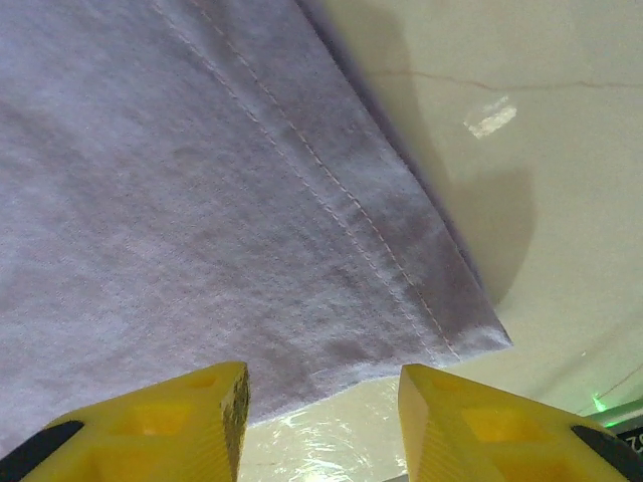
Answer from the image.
Report the depth value at point <247, 419>. Answer: 146 mm
Point <50, 448> and point <25, 166>: which of them is farther from the lens? Answer: point <25, 166>
Estimate, in the real 3D scene, the distance from point <50, 448> to point <96, 266>. Answer: 61 mm
What's the camera depth reading for point <475, 60>? Answer: 80 mm
Give me the range from the camera to point <140, 222>. Answer: 102 mm
I'd like the distance from the camera to point <96, 266>. Answer: 110 mm
If I'm looking through this camera, how far away is point <267, 402>? Answer: 140 mm
